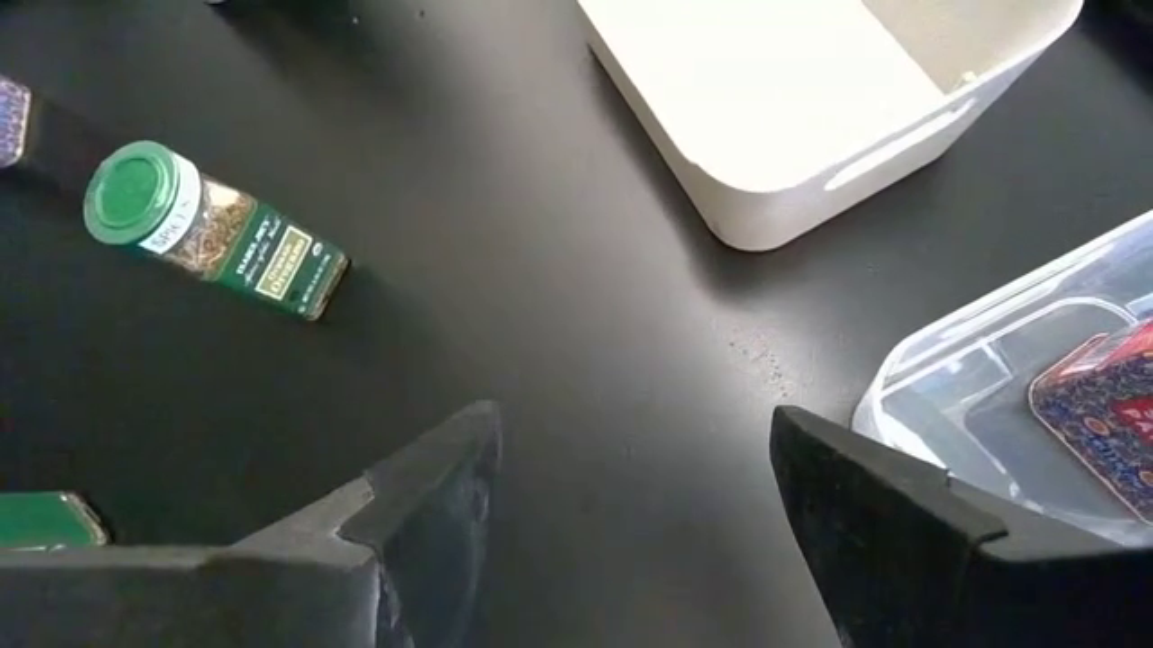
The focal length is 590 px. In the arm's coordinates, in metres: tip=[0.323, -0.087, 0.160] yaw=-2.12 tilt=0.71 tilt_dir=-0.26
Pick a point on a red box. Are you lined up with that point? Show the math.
Red box: at (1103, 400)
Spot straight below the gripper: (695, 481)
Offset right in the image: about 0.140 m
Offset up in the image: about 0.022 m
Image right, in the arm's axes = (cos(yaw), sin(yaw)) = (cos(-2.12), sin(-2.12)) = (-0.522, -0.853)
Image up, in the arm's axes = (-sin(yaw), cos(yaw)) = (0.853, -0.522)
Move = offset right * image right + offset up * image up = 0.140 * (-0.522, -0.853) + 0.022 * (0.853, -0.522) = (-0.054, -0.131) m
Target = tip + move = (0.323, -0.087) + (-0.054, -0.131) = (0.269, -0.218) m
Distance to move = sqrt((-0.054)^2 + (-0.131)^2) = 0.142 m
Lined up (within 0.02 m)? 0.142 >= 0.02, so no
